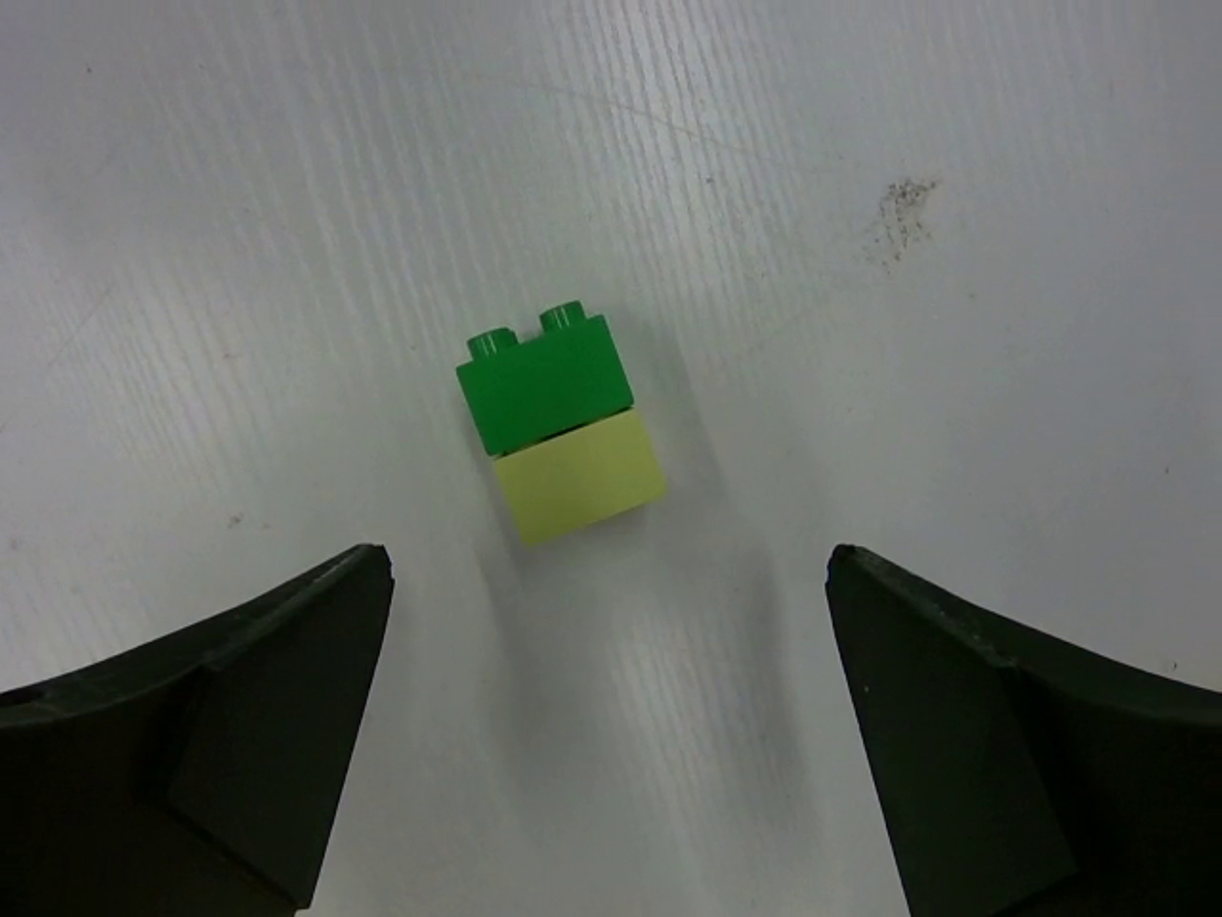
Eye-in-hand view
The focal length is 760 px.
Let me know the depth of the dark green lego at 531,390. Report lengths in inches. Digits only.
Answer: 5.9
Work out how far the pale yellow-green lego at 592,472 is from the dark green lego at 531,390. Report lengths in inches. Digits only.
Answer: 0.8
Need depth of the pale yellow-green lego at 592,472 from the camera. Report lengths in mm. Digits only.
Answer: 152
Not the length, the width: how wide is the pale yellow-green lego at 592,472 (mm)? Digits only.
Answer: 19
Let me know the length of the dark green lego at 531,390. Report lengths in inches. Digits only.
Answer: 1.2
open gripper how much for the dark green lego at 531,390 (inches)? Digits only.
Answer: 0.8
